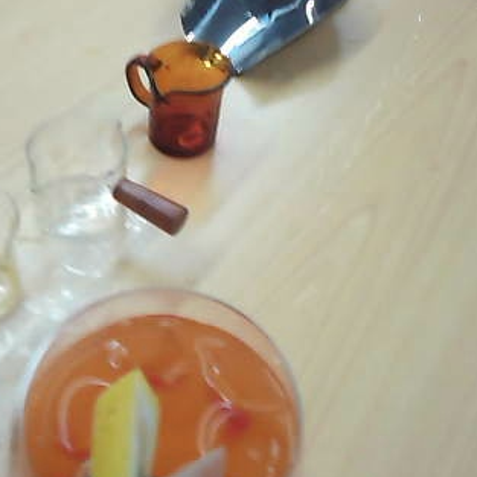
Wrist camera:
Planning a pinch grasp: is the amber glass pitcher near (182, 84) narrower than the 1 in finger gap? Nope
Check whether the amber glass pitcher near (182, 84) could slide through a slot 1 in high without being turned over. Nope
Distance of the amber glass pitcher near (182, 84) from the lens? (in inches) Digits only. 18.5
